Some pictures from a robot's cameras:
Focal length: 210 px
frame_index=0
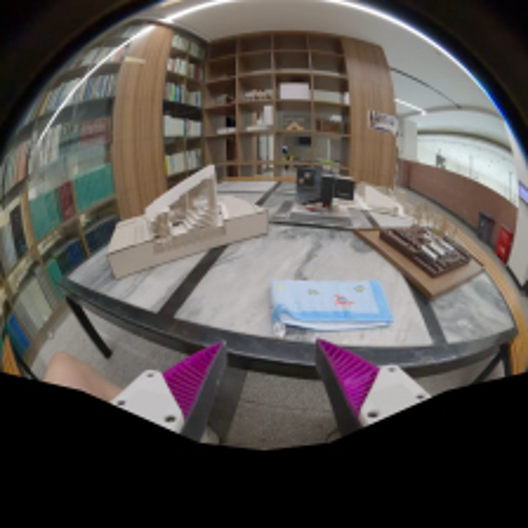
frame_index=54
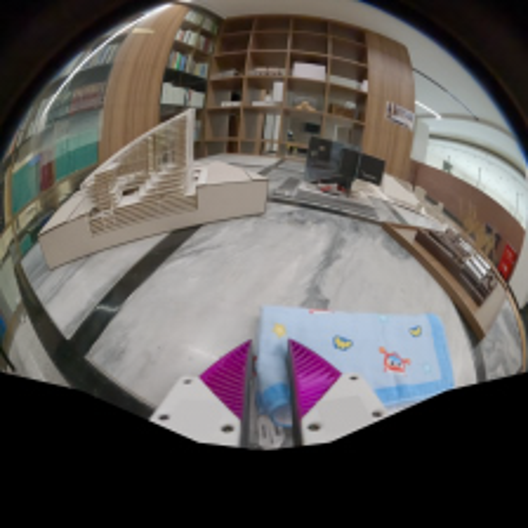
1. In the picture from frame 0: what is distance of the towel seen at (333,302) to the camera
From the lens, the towel seen at (333,302) is about 15.5 inches away.
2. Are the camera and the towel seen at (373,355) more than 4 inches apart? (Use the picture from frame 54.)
Yep
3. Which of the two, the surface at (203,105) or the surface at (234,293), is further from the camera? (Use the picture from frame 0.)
From the camera's viewpoint, the farther of the surface at (203,105) and the surface at (234,293) is the surface at (203,105).
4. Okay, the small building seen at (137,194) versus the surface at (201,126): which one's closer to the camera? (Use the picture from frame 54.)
Comparing the small building seen at (137,194) with the surface at (201,126), the nearer to the camera is the small building seen at (137,194).
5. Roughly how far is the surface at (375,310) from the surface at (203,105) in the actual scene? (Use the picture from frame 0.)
As the crow flies, the surface at (375,310) to the surface at (203,105) is 139.8 inches.
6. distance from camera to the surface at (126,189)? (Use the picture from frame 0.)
From the look of it, the surface at (126,189) is 58.0 inches from the camera.
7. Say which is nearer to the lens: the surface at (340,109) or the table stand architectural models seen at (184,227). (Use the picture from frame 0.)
Weighing the surface at (340,109) against the table stand architectural models seen at (184,227) for camera distance, the nearer is the table stand architectural models seen at (184,227).
